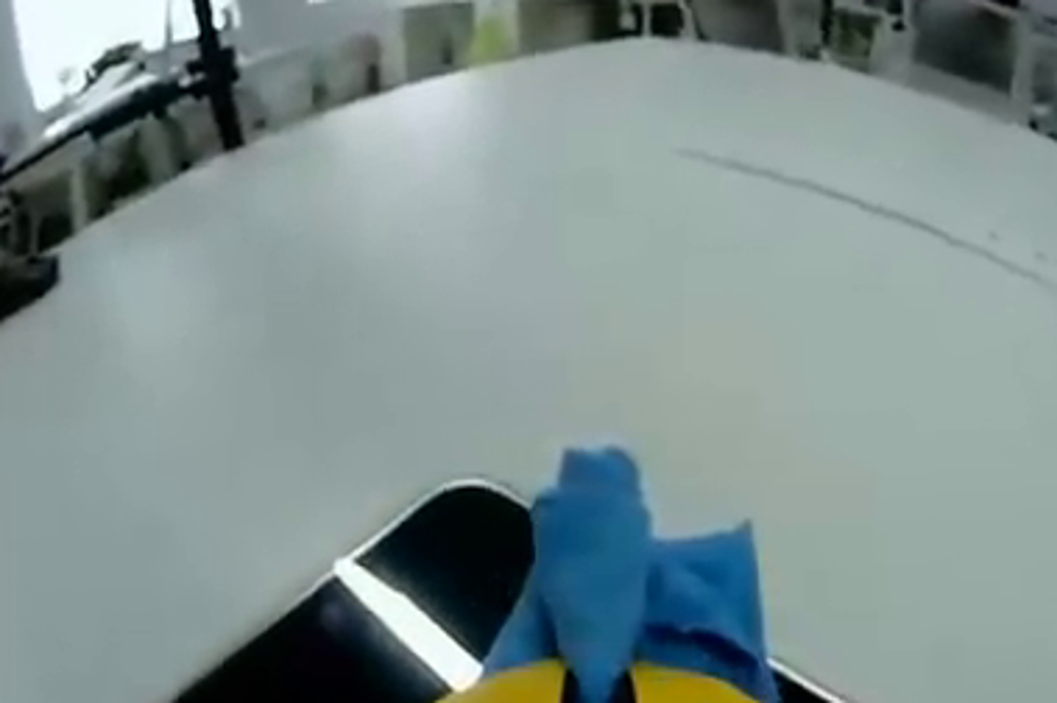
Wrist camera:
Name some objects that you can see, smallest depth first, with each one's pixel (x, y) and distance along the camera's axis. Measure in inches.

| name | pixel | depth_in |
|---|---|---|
| office chair | [274, 93] | 142.2 |
| office chair | [352, 68] | 156.2 |

